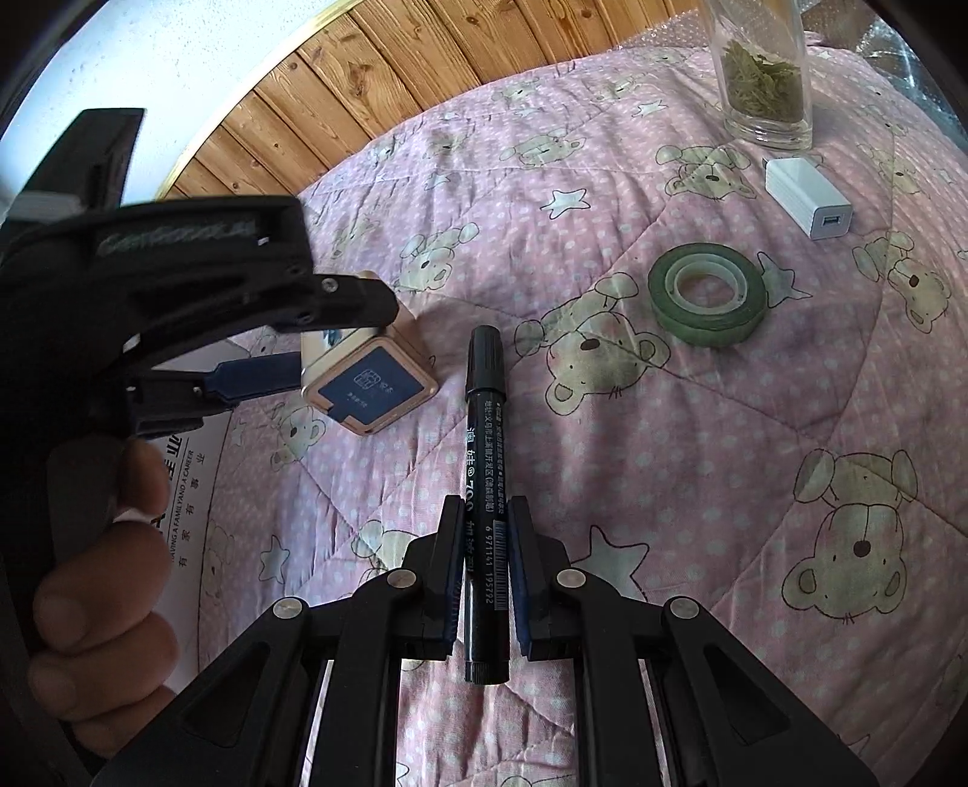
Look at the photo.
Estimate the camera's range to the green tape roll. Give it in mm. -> 114 mm
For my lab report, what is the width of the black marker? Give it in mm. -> 13 mm
